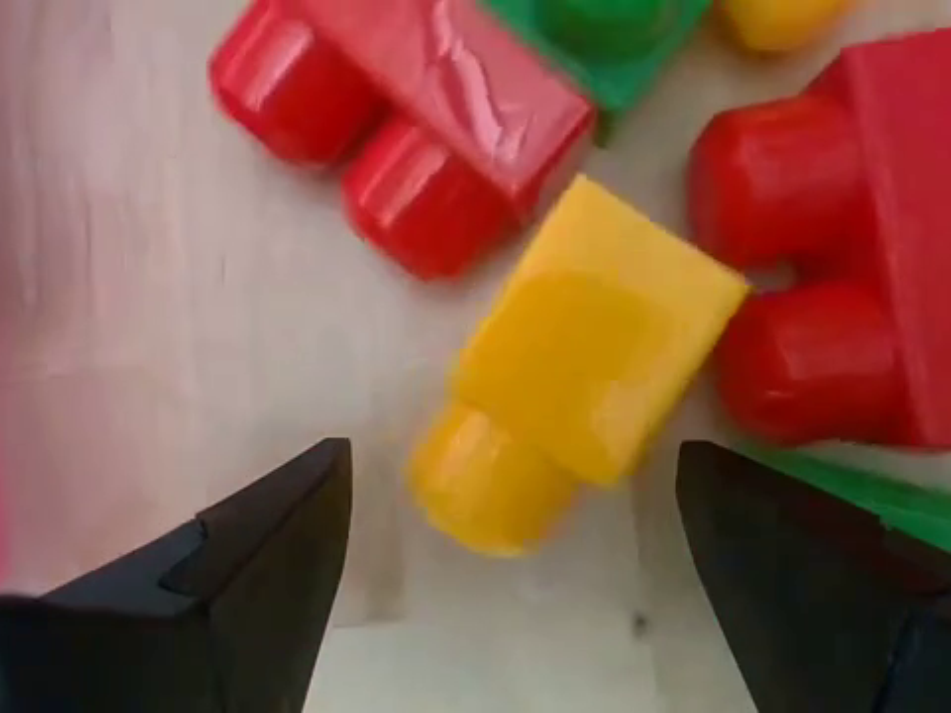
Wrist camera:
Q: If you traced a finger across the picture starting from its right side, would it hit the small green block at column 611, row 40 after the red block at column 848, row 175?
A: yes
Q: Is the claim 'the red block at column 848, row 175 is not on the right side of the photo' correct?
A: no
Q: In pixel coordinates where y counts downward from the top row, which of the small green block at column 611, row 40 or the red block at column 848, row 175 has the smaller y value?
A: the small green block
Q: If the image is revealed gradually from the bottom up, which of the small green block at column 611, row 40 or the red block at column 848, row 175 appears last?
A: the small green block
